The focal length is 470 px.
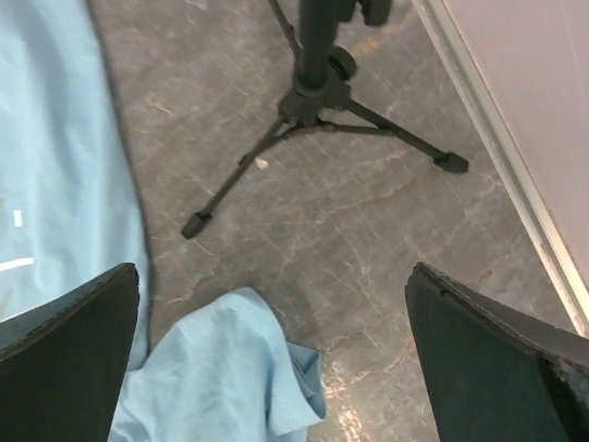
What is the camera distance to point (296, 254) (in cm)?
31.4

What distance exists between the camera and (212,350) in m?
0.276

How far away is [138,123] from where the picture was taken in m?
0.328

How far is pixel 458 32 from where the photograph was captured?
0.349 m

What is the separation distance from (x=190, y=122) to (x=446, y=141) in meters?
0.180

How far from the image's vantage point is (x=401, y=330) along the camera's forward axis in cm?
30.7

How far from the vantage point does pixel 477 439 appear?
0.098 m

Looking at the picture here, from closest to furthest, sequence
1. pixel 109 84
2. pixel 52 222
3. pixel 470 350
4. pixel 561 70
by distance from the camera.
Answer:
pixel 470 350 < pixel 561 70 < pixel 52 222 < pixel 109 84

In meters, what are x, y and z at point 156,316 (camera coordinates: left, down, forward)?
(0.092, 0.063, 0.306)

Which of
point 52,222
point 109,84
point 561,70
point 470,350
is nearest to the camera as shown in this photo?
point 470,350

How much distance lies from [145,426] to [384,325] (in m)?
0.162

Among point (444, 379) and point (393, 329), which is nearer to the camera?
point (444, 379)

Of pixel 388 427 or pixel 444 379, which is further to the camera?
pixel 388 427

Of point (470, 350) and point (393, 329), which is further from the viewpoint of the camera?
point (393, 329)

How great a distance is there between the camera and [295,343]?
30.4cm

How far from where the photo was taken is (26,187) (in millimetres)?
316

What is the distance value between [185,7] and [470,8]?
0.681 ft

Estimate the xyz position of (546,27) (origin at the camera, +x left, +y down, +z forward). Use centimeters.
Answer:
(-15.1, -11.6, 28.3)

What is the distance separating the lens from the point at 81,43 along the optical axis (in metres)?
0.333

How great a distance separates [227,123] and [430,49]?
157 mm

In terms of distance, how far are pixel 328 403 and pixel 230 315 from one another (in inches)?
3.44

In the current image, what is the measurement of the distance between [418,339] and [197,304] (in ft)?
0.655

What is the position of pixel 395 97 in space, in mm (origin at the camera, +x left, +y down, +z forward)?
(-71, -87, 334)
